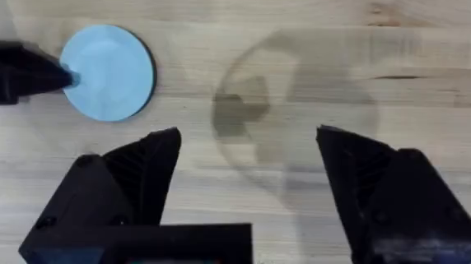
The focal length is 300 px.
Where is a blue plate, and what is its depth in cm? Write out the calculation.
Position in the image: (106, 58)
Endpoints: (102, 25), (115, 120)
Apparent size = sqrt((115 - 102)^2 + (120 - 25)^2) = 96 px
Physical size ≈ 11.4 cm
Depth = focal length * physical size / apparent size = 300 * 11.4 / 96 = 35.6 cm
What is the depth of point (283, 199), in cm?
38.4
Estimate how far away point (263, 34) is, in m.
0.353
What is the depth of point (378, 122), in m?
0.364
